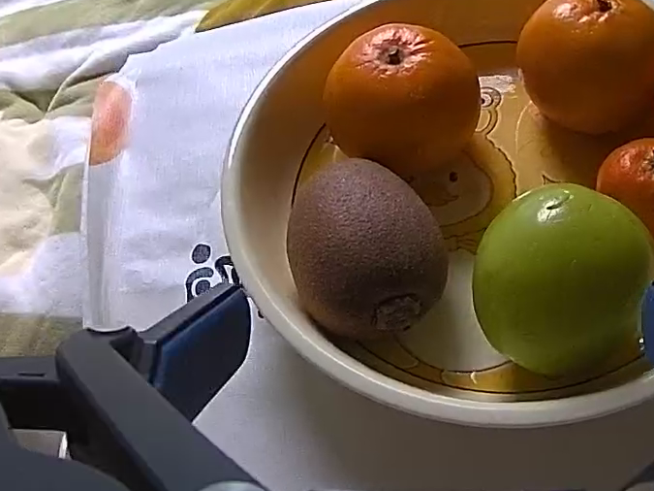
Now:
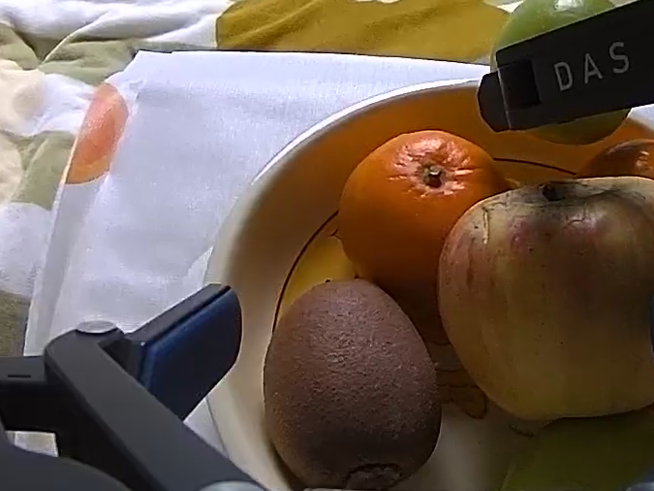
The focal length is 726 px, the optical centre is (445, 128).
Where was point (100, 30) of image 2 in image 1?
[92, 68]
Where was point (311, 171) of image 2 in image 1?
[294, 88]
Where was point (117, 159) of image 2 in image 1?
[130, 136]
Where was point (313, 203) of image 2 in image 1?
[302, 116]
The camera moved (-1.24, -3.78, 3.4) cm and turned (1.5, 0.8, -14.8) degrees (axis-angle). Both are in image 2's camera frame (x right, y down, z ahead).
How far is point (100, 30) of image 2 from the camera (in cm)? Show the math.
In image 1: (92, 68)
Lens distortion: too large to triangulate
Depth by eye ≈ 60.3 cm
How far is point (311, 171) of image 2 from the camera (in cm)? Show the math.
In image 1: (294, 88)
Lens distortion: small
Without the rotation = (294, 88) rotated by (-1.5, -0.8, 14.8) degrees = (297, 68)
Shift in y = 68 - 171 = -103 px
Pixels from centre = 68 - 128 = -60 px
Depth = (focal length * move down - pixels from centre * move ahead) / shift = (726 * (-3.78) - (-60) * 3.4) / (-103) = (-2744.28 - (-204)) / (-103) = -2540.28 / (-103) = 24.7 cm
